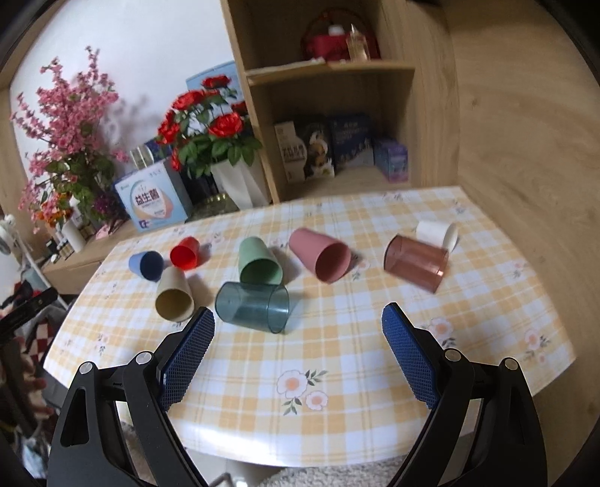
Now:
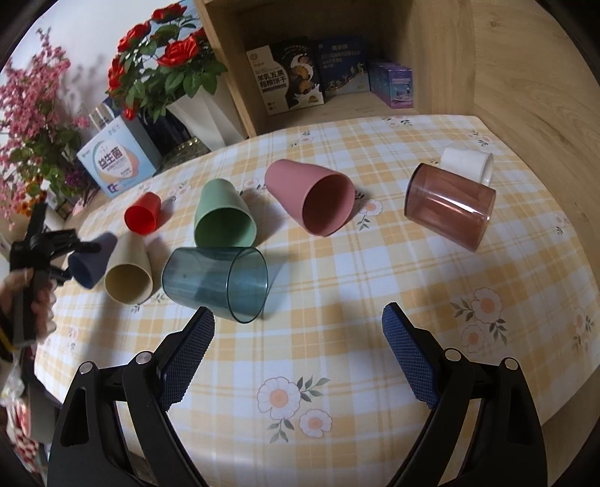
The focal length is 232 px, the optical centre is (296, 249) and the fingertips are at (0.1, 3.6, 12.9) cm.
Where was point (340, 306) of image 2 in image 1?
[336, 327]
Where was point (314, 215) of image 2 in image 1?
[323, 269]
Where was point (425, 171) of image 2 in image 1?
[400, 240]
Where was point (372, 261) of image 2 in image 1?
[359, 300]
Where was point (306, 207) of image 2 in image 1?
[318, 263]
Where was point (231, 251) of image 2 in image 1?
[266, 287]
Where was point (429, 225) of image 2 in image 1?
[401, 277]
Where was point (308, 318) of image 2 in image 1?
[314, 333]
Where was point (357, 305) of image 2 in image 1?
[347, 327]
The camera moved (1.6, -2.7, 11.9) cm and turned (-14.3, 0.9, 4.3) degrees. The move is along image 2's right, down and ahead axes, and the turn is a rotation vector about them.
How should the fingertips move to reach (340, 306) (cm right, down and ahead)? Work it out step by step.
Same point in image 1: (336, 327)
Lens distortion: too large to triangulate
Depth ≈ 20.7 cm
Right of the camera ≈ 4.0 cm
Down from the camera ≈ 5.3 cm
From the fingertips = (right, down, depth) − fingertips = (4.0, 5.3, 20.7) − (0.1, 3.6, 12.9) = (3.9, 1.7, 7.8) cm
Between the fingers? no
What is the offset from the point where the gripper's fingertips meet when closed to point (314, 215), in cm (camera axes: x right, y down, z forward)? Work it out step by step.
Same point in image 1: (323, 269)
Lens distortion: small
With the camera's turn undone = (323, 269) rotated by (14.3, -0.9, -4.3) degrees = (319, 209)
Disparity in y = 209 − 215 = -6 px, too small to triangulate
Depth ≈ 26.9 cm
Right of the camera = (x − centre x) × depth ÷ focal length = (314 − 296) × 26.9 ÷ 232 = 2.1 cm
Down from the camera = (y − centre y) × depth ÷ focal length = (215 − 249) × 26.9 ÷ 232 = -3.9 cm
From the fingertips = (right, down, depth) − fingertips = (2.1, -3.9, 26.9) − (0.1, 3.6, 12.9) = (2.0, -7.5, 14.0) cm
Between the fingers? no
